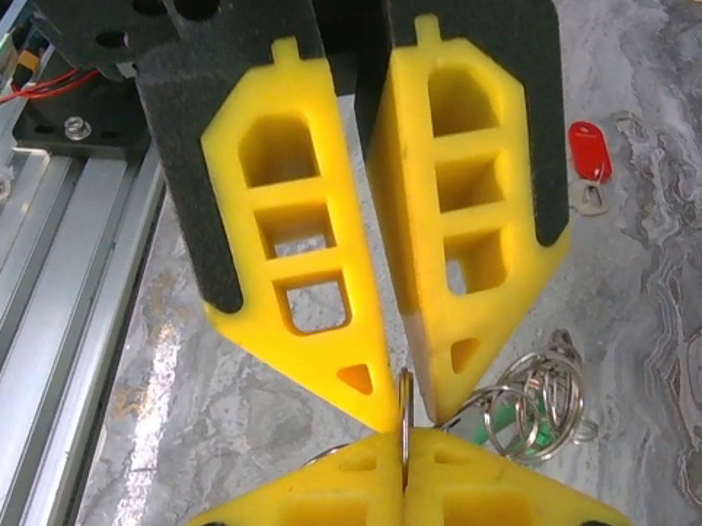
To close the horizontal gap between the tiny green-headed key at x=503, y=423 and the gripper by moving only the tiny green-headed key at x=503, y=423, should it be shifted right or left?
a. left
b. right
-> a
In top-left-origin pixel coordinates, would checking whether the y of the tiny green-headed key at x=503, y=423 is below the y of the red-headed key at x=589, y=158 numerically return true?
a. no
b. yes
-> a
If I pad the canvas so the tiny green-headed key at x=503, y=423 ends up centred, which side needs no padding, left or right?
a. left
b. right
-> a
